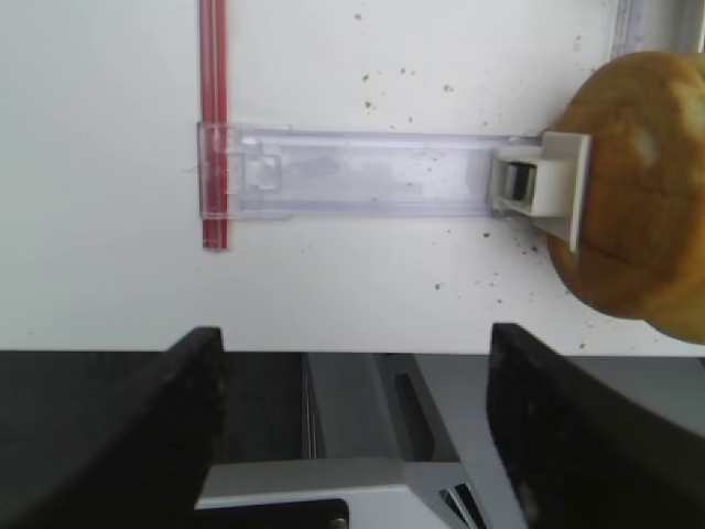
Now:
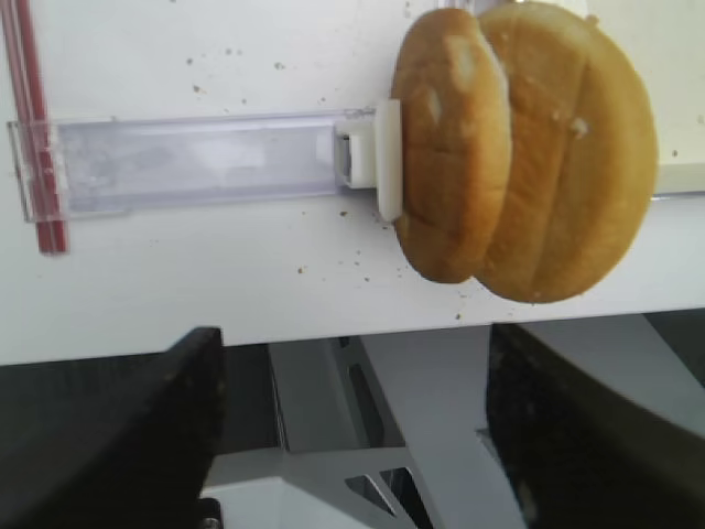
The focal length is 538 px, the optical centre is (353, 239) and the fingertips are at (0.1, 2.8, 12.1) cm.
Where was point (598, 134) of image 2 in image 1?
out of view
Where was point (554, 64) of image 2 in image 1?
out of view
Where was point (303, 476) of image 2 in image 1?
[418, 486]
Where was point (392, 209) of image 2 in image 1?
[575, 240]
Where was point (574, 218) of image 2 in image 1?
out of view
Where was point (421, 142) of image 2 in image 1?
[619, 179]
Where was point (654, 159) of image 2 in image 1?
out of view
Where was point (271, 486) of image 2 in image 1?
[398, 493]
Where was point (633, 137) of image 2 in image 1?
out of view
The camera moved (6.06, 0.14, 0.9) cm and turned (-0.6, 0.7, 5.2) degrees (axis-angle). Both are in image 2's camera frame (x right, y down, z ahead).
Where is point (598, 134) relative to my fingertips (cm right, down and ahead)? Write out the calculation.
Same point in image 1: out of view, so can't triangulate
Depth ≈ 14.3 cm
Right of the camera = (x - centre x) * depth / focal length = (598 - 353) * 14.3 / 538 = 6.5 cm
Down from the camera = (y - centre y) * depth / focal length = (134 - 239) * 14.3 / 538 = -2.8 cm
From the fingertips = (right, down, depth) - fingertips = (6.5, -2.8, 14.3) - (0.1, 2.8, 12.1) = (6.4, -5.6, 2.2) cm
Would closing now pinch that exact spot? no
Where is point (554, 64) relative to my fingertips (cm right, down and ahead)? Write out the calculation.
Same point in image 1: out of view, so can't triangulate
Depth ≈ 15.1 cm
Right of the camera = (x - centre x) * depth / focal length = (554 - 353) * 15.1 / 538 = 5.6 cm
Down from the camera = (y - centre y) * depth / focal length = (64 - 239) * 15.1 / 538 = -4.9 cm
From the fingertips = (right, down, depth) - fingertips = (5.6, -4.9, 15.1) - (0.1, 2.8, 12.1) = (5.5, -7.7, 3.0) cm
Would closing now pinch that exact spot? no
